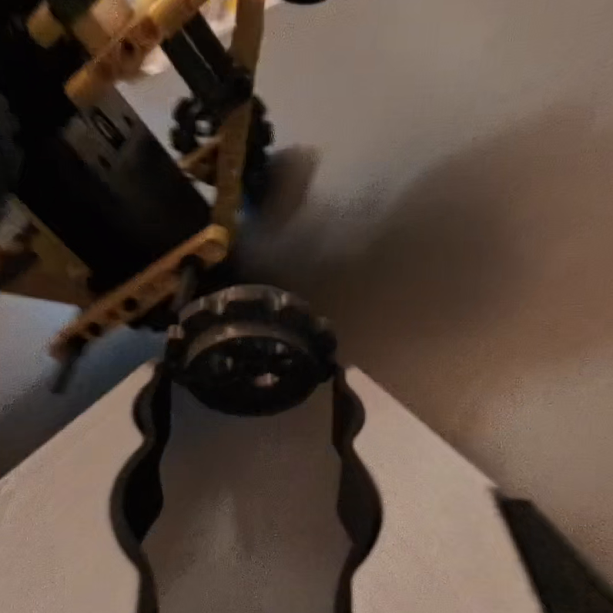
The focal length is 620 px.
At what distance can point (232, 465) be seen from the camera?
19.6cm

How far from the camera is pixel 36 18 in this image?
0.17 m

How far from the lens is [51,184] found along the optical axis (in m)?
0.18

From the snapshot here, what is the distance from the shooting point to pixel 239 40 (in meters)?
0.19

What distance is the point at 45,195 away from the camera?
0.19 meters

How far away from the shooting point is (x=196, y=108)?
0.24 meters

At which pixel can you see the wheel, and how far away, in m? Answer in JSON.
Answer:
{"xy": [251, 357], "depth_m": 0.133}

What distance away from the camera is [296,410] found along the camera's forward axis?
0.639ft

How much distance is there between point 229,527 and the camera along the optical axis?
0.602 feet
